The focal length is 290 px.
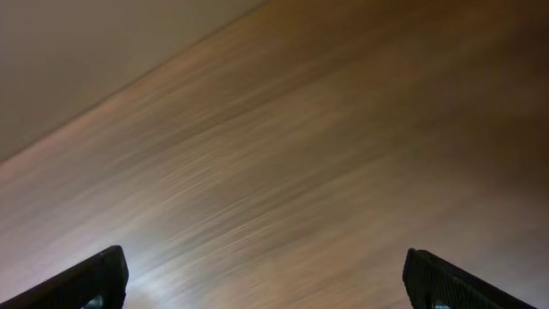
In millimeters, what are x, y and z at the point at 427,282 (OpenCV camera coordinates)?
(44, 37, 83)

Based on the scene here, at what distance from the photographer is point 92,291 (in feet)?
0.247

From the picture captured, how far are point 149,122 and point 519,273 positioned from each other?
44.8 cm

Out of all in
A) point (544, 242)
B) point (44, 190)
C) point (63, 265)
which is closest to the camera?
point (544, 242)

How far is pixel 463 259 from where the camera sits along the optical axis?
0.299 meters

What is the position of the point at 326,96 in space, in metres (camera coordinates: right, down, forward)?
(0.064, -0.071, 0.354)

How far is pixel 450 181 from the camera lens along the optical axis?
12.44 inches

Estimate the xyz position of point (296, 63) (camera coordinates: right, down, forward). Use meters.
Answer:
(0.028, -0.115, 0.367)

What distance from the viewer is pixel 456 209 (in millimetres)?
310

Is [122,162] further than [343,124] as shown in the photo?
Yes

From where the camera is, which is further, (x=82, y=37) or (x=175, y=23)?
(x=175, y=23)

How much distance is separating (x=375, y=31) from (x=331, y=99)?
0.106m

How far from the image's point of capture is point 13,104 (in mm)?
327

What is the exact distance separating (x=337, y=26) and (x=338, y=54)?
40 mm

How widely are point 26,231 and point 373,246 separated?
429mm

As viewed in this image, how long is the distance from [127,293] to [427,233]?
34.6 centimetres

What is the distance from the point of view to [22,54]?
11.09 inches

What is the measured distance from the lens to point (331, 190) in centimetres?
33.0

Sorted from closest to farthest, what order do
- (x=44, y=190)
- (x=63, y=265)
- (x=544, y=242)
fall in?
(x=544, y=242)
(x=63, y=265)
(x=44, y=190)

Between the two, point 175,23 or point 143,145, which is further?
point 143,145

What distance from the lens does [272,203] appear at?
33.6 cm

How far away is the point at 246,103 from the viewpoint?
1.197 feet

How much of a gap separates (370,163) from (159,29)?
0.292 m
